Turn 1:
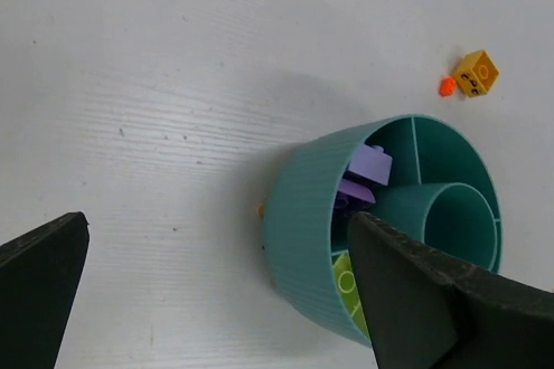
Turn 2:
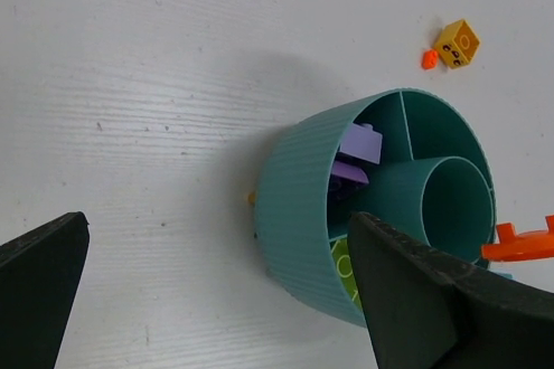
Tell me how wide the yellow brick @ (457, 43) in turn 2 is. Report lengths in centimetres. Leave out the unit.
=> 4.0
